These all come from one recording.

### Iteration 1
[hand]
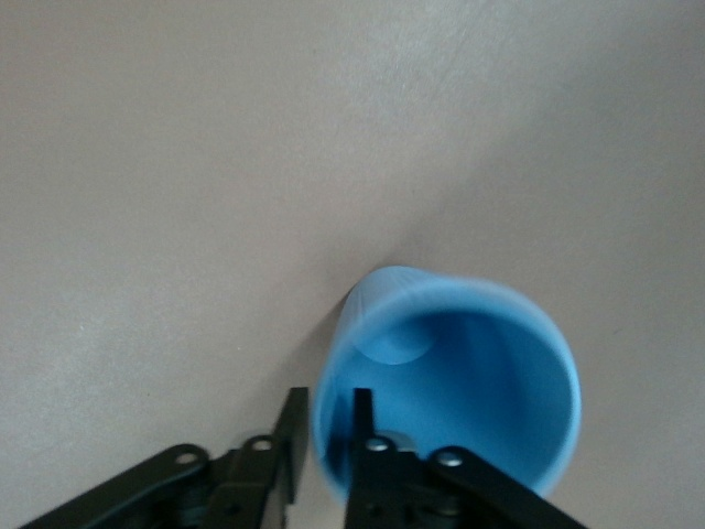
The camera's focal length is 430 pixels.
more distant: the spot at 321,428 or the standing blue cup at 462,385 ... the standing blue cup at 462,385
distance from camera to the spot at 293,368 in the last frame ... 228 mm
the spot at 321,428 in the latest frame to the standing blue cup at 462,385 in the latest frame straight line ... 87 mm

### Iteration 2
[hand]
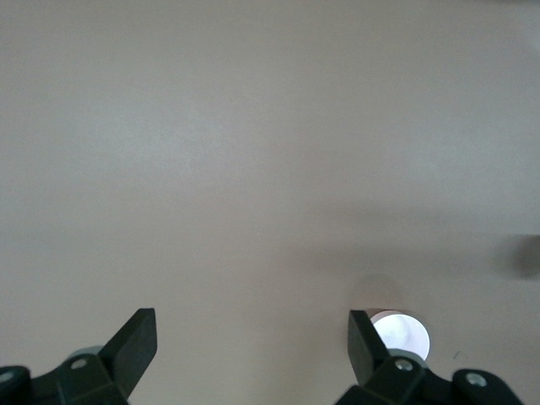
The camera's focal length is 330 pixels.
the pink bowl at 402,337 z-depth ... 614 mm
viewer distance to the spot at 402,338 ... 615 mm
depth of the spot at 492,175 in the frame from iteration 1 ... 223 mm
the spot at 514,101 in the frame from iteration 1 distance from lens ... 220 mm
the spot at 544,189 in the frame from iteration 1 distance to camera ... 227 mm
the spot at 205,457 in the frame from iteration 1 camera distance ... 111 mm
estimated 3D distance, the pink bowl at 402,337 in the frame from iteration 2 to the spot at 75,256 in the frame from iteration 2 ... 643 mm
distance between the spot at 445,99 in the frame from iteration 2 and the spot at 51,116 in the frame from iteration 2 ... 726 mm
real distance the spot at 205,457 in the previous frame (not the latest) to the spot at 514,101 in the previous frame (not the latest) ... 213 mm
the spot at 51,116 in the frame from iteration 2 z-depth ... 601 mm
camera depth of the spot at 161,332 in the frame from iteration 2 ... 639 mm
